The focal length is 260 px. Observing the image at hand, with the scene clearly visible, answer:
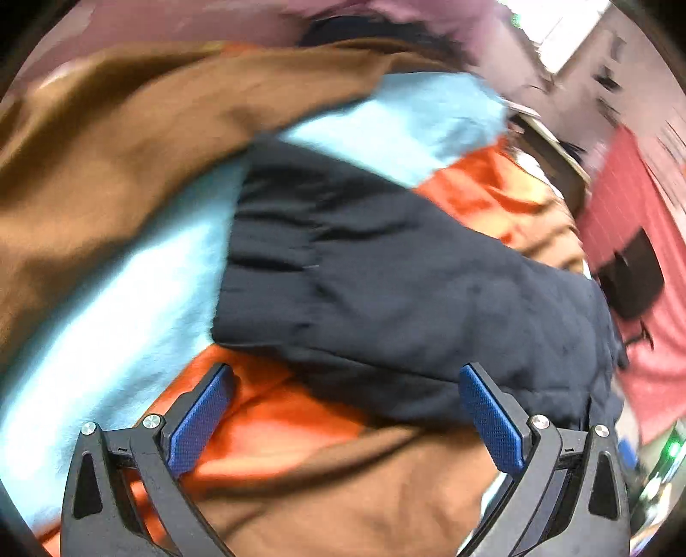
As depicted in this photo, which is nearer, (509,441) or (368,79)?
(509,441)

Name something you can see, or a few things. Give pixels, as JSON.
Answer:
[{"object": "jacket", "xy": [386, 279]}, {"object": "bedspread", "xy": [107, 193]}]

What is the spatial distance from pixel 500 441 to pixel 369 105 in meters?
0.28

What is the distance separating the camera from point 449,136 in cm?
30.1

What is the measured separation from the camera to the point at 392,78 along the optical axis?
25.9 centimetres

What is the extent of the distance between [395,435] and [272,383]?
2.86 inches

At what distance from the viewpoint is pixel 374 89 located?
0.22 meters

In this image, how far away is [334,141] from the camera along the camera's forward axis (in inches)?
7.16

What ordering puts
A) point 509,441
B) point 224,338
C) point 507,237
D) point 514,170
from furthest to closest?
point 514,170, point 507,237, point 224,338, point 509,441

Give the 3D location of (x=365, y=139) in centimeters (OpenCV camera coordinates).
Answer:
(1.9, -12.6, 19.8)

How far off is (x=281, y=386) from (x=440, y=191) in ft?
0.79

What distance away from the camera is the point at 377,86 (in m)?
0.23

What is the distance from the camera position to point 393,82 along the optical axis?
25.8 centimetres

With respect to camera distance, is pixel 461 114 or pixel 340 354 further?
pixel 461 114

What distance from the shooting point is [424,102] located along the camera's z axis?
0.926 feet

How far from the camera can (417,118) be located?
273mm

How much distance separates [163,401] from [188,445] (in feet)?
0.15

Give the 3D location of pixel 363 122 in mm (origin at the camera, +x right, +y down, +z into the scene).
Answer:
(18, -149, 202)
